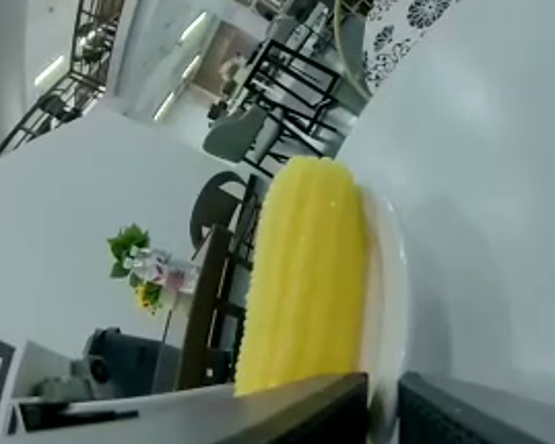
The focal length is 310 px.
need distance the corn near (302, 269) to pixel (201, 98)
about 19.6 feet
The corn near (302, 269) or pixel (166, 343), which one's closer?
the corn near (302, 269)
Pixel (106, 290) to pixel (465, 356), how far?
about 9.5 feet
